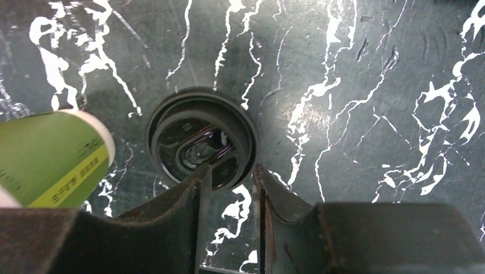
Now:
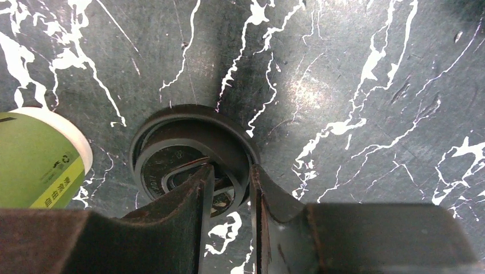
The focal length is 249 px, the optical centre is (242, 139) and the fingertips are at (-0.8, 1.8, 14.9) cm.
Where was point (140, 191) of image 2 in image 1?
[158, 175]
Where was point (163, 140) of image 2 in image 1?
[172, 115]
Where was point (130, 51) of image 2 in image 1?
[141, 48]
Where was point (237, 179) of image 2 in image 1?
[240, 146]
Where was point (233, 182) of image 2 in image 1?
[236, 148]
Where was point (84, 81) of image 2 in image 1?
[106, 79]
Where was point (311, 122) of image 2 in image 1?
[295, 88]
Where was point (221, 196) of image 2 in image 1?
[227, 163]
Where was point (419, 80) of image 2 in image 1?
[375, 36]
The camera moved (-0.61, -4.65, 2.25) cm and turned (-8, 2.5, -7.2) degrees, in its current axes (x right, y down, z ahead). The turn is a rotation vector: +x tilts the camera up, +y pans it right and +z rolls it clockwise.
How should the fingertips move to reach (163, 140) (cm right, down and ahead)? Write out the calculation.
Match in image 1: (172, 115)
Lens distortion: small
Corrected for the turn = (172, 115) rotated by (8, -2.5, 7.2) degrees = (164, 69)
Disparity in y = 69 − 140 = -71 px
Pixels from centre = 69 − 139 = -70 px
Depth = (focal length × move down − pixels from centre × move ahead) ÷ disparity = (249 × (-4.65) − (-70) × 2.25) ÷ (-71) = (-1157.85 − (-157.5)) ÷ (-71) = -1000.35 ÷ (-71) = 14.1 cm
Right of the camera = (x − centre x) × depth ÷ focal length = (163 − 242) × 14.1 ÷ 249 = -4.5 cm
Down from the camera = (y − centre y) × depth ÷ focal length = (140 − 139) × 14.1 ÷ 249 = 0.1 cm
Offset = (right, down, depth) − fingertips = (-4.5, 0.1, 14.1) − (-0.8, 1.8, 14.9) = (-3.7, -1.7, -0.8) cm
Between the fingers? maybe
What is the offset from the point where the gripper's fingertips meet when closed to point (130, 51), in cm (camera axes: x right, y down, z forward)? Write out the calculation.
Match in image 1: (141, 48)
Lens distortion: small
Corrected for the turn = (141, 48) rotated by (8, -2.5, 7.2) degrees = (136, -10)
Disparity in y = -10 − 51 = -61 px
Pixels from centre = -10 − 139 = -149 px
Depth = (focal length × move down − pixels from centre × move ahead) ÷ disparity = (249 × (-4.65) − (-149) × 2.25) ÷ (-61) = (-1157.85 − (-335.25)) ÷ (-61) = -822.6 ÷ (-61) = 13.5 cm
Right of the camera ≈ -6.2 cm
Down from the camera ≈ -4.9 cm
Offset = (right, down, depth) − fingertips = (-6.2, -4.9, 13.5) − (-0.8, 1.8, 14.9) = (-5.4, -6.7, -1.4) cm
Between the fingers? no
